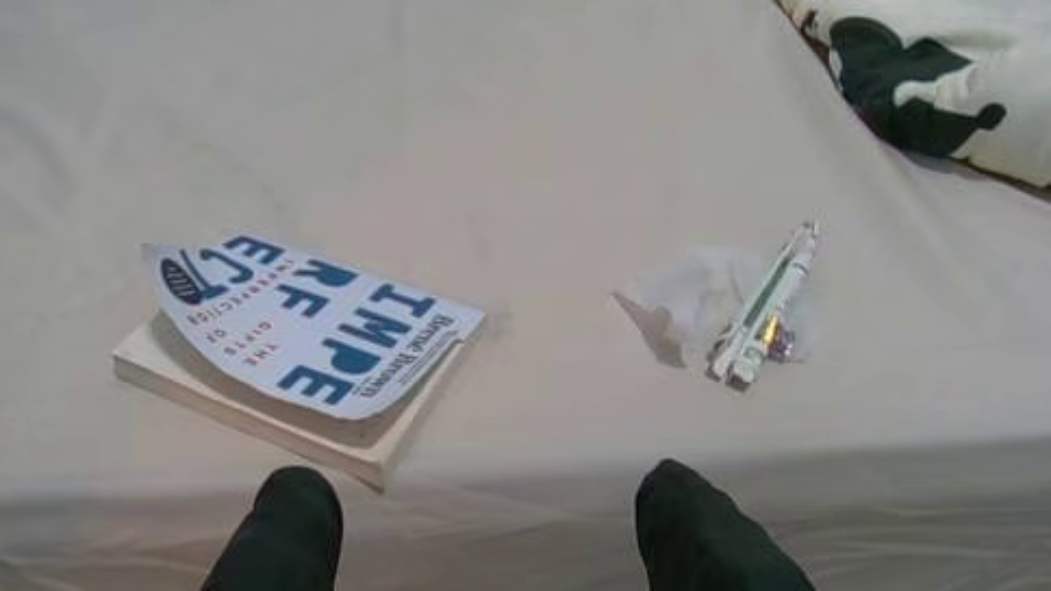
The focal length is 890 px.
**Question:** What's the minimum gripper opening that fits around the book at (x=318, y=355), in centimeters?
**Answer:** ~18.5 cm

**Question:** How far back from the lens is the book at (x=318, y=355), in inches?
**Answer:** ~21.0 in

